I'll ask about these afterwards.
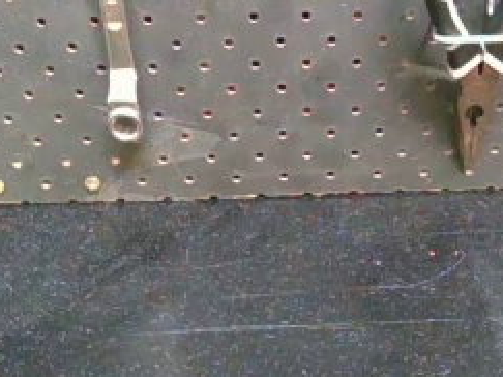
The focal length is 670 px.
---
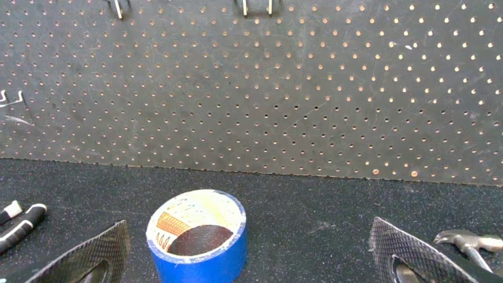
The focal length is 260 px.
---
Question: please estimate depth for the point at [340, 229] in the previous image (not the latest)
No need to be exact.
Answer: It's about 35cm away.

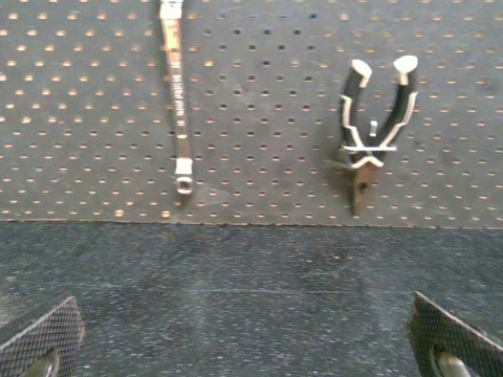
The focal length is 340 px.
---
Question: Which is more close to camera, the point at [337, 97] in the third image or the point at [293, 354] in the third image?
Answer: It's the point at [293, 354] in the third image.

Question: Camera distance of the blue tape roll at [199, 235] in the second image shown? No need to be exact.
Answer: About 28cm from the camera.

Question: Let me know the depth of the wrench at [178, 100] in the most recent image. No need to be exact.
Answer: Its depth is about 30cm.

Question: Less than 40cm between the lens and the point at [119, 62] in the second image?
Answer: Yes

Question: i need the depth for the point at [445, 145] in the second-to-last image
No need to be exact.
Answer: It's 33cm away.

